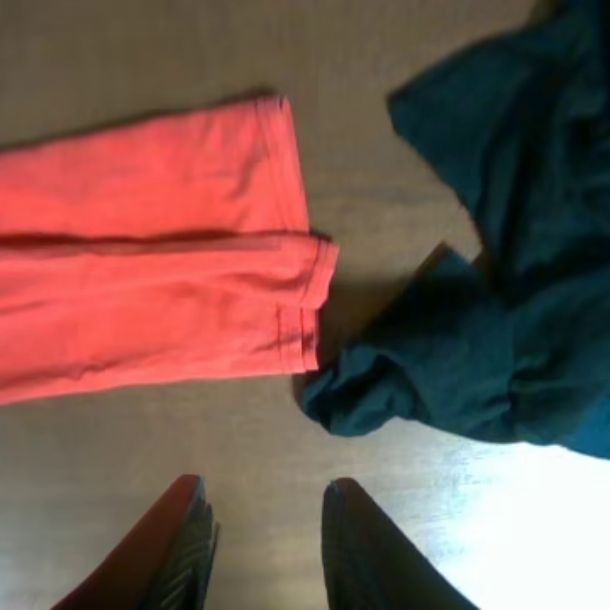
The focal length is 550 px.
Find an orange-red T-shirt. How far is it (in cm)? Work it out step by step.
Pixel: (95, 261)
Endpoints: (6, 154), (37, 396)
Span in pixels = √((37 − 6)² + (396 − 154)²) = 244 px
True span ≈ 16.8 cm
Depth = focal length × true span ÷ span in pixels = 550 × 16.8 ÷ 244 = 37.9 cm
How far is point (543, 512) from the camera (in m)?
0.379
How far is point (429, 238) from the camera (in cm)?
36.5
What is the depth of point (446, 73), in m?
0.350
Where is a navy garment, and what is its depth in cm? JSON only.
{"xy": [609, 127], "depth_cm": 31.8}
